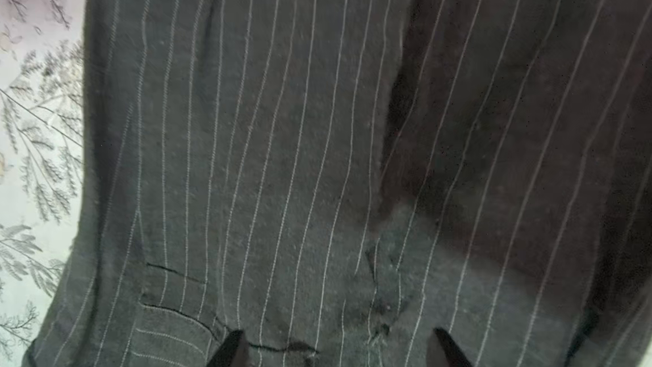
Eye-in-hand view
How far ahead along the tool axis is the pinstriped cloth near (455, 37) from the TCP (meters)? Looks like 0.063 m.
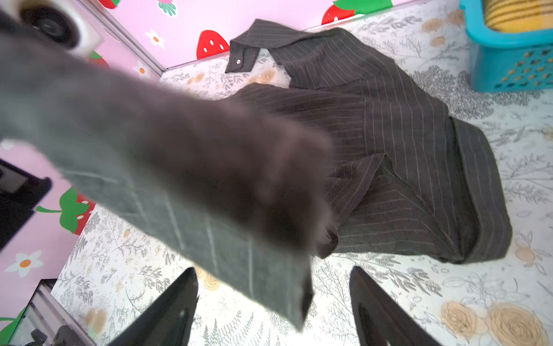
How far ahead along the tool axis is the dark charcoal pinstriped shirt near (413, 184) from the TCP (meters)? Looks like 0.144 m.
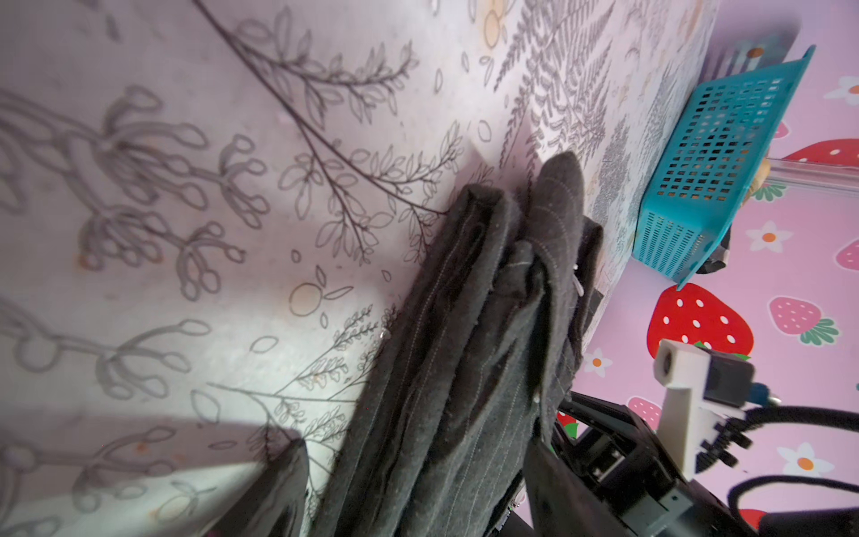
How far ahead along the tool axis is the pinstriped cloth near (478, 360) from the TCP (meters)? Looks like 0.015 m.
